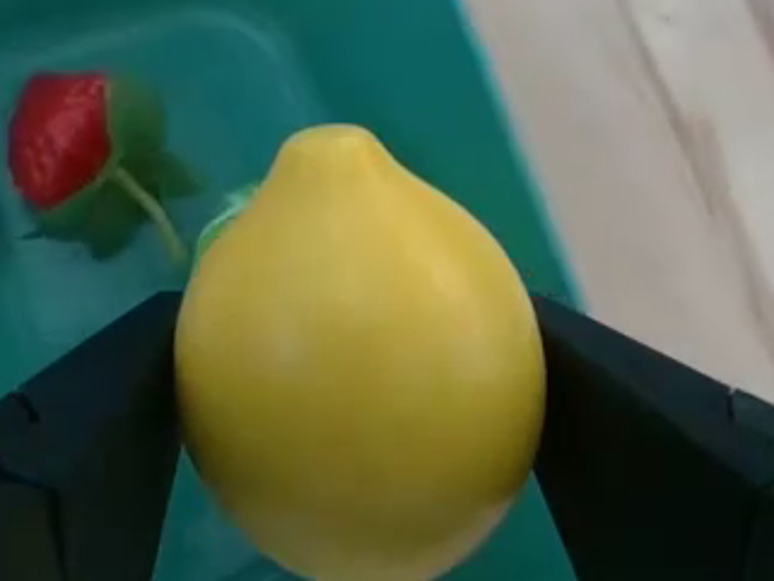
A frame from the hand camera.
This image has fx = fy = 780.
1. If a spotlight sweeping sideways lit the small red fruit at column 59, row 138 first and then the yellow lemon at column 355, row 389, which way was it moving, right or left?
Right.
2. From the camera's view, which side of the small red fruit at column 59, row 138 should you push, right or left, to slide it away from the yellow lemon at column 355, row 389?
Right.
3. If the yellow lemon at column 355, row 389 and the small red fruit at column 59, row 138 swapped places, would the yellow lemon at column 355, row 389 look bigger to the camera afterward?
No.
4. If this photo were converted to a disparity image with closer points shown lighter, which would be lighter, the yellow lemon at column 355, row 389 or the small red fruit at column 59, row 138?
The yellow lemon.
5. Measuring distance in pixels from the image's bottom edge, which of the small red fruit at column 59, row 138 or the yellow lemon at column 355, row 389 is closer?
The yellow lemon.
